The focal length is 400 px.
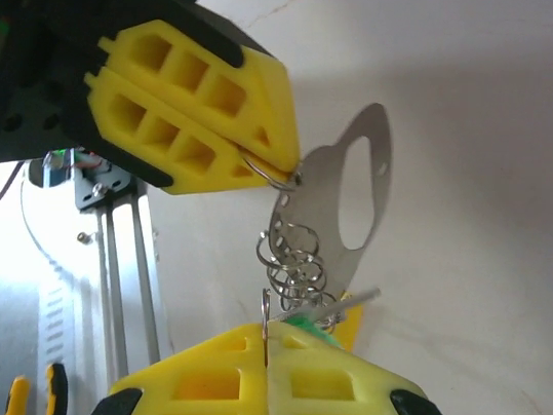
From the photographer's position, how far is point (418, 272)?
28.5 cm

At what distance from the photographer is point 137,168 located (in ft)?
0.401

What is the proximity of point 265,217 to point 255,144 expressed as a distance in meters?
0.224

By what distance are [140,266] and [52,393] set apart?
0.385 feet

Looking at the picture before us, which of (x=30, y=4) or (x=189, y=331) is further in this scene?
(x=189, y=331)

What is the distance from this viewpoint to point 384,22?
1.303 feet

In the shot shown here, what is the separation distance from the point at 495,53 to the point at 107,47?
0.341 metres

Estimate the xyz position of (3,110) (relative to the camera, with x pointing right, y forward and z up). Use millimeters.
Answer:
(-83, 118, 30)

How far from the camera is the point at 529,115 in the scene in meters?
0.310

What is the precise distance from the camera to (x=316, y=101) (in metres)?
0.380

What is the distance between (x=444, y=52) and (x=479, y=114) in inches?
2.91

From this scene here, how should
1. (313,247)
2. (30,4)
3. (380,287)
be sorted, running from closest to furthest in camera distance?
(30,4) → (313,247) → (380,287)

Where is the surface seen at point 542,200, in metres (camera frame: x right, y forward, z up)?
(0.182, 0.281, 0.005)

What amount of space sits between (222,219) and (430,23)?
26.7cm

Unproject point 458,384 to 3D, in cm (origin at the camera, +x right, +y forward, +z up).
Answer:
(11.0, 24.9, -10.7)

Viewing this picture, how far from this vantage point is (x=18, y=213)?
0.439 metres

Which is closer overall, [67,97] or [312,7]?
[67,97]

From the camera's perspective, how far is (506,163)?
300mm

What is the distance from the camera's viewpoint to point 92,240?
0.387 metres

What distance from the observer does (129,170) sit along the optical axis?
123 millimetres

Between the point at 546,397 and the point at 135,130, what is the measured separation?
0.261 meters

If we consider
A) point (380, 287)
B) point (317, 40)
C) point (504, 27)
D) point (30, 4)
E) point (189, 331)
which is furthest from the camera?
point (317, 40)

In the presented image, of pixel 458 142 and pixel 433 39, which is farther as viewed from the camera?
pixel 433 39
